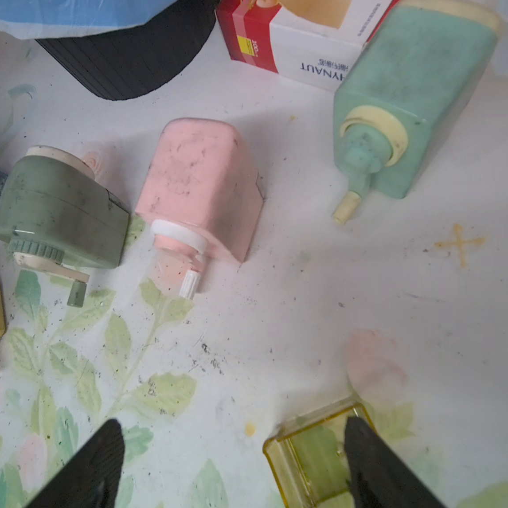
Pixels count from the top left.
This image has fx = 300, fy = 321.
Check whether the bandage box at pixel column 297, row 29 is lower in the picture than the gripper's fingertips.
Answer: no
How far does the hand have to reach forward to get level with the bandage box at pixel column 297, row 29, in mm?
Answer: 196 mm
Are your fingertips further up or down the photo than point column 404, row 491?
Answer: up
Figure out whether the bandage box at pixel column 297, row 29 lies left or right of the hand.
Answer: right
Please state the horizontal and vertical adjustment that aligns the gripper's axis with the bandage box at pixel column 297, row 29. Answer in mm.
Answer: right 45 mm / up 130 mm
